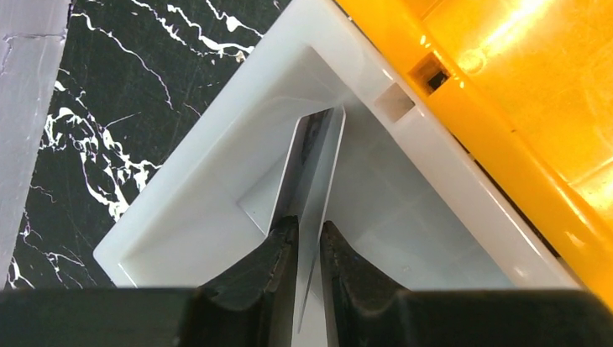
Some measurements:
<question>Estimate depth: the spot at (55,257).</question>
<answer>274 millimetres</answer>
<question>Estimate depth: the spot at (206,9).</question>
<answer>184 millimetres</answer>
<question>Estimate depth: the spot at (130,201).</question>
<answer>231 millimetres</answer>
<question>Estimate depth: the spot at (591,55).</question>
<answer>126 millimetres</answer>
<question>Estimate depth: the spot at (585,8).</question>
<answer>124 millimetres</answer>
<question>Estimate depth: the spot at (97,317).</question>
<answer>32 millimetres</answer>
